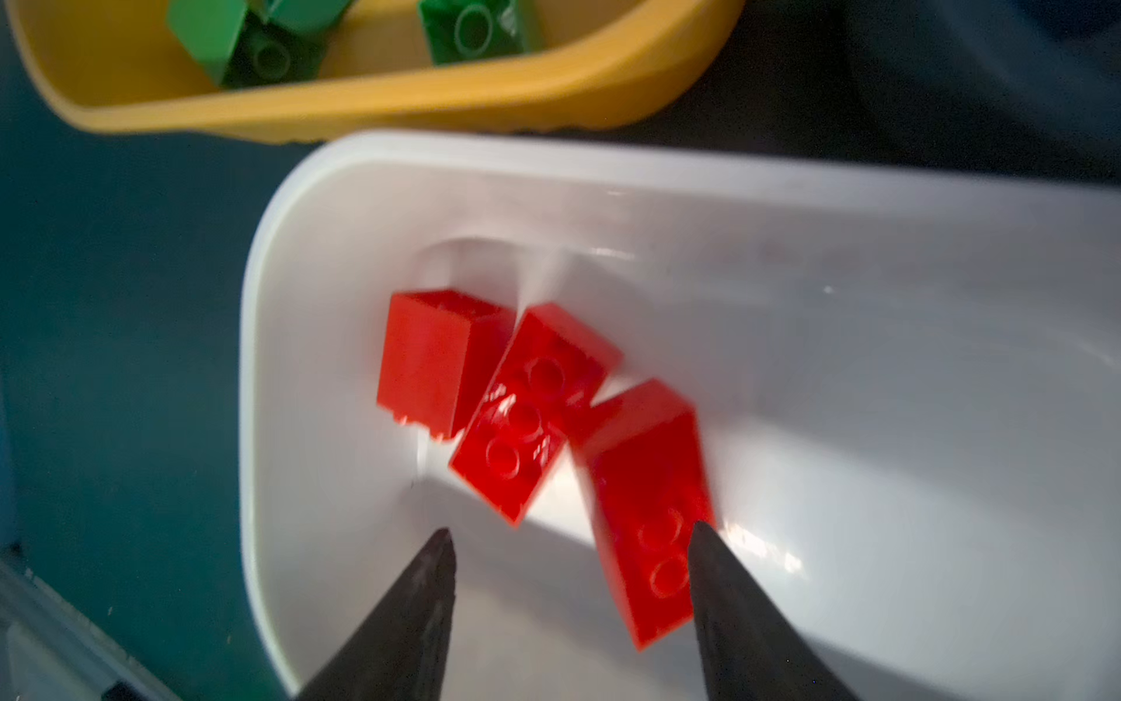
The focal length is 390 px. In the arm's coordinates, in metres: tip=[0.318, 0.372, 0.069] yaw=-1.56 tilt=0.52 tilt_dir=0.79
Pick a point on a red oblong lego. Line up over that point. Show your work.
Red oblong lego: pixel (558, 361)
Spot straight below the gripper: (580, 509)
Error right in the image ~ -0.012 m
Error up in the image ~ 0.036 m
Image right, in the arm's axes = (cos(yaw), sin(yaw)) = (cos(-1.56), sin(-1.56)) = (0.011, -1.000)
Image up, in the arm's axes = (-sin(yaw), cos(yaw)) = (1.000, 0.011)
Move = error right * image right + error up * image up = -0.012 * (0.011, -1.000) + 0.036 * (1.000, 0.011) = (0.036, 0.012) m
Target = tip + move = (0.318, 0.372) + (0.036, 0.012) = (0.354, 0.384) m
Length of the move = sqrt(0.036**2 + 0.012**2) = 0.038 m
Lined up before moving (within 0.02 m)? 0.038 >= 0.02, so no
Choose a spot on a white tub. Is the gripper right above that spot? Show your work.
White tub: pixel (877, 317)
Spot straight below the gripper: (580, 509)
Error right in the image ~ 0.076 m
Error up in the image ~ 0.050 m
Image right, in the arm's axes = (cos(yaw), sin(yaw)) = (cos(-1.56), sin(-1.56)) = (0.011, -1.000)
Image up, in the arm's axes = (-sin(yaw), cos(yaw)) = (1.000, 0.011)
Move = error right * image right + error up * image up = 0.076 * (0.011, -1.000) + 0.050 * (1.000, 0.011) = (0.051, -0.075) m
Target = tip + move = (0.318, 0.372) + (0.051, -0.075) = (0.369, 0.297) m
Length of the move = sqrt(0.051**2 + (-0.075)**2) = 0.091 m
Lined up (within 0.02 m)? 0.091 >= 0.02, so no
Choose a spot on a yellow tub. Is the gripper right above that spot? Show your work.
Yellow tub: pixel (114, 74)
Spot straight below the gripper: (580, 509)
Error right in the image ~ -0.171 m
Error up in the image ~ 0.127 m
Image right, in the arm's axes = (cos(yaw), sin(yaw)) = (cos(-1.56), sin(-1.56)) = (0.011, -1.000)
Image up, in the arm's axes = (-sin(yaw), cos(yaw)) = (1.000, 0.011)
Move = error right * image right + error up * image up = -0.171 * (0.011, -1.000) + 0.127 * (1.000, 0.011) = (0.125, 0.172) m
Target = tip + move = (0.318, 0.372) + (0.125, 0.172) = (0.443, 0.544) m
Length of the move = sqrt(0.125**2 + 0.172**2) = 0.213 m
Lined up (within 0.02 m)? 0.213 >= 0.02, so no
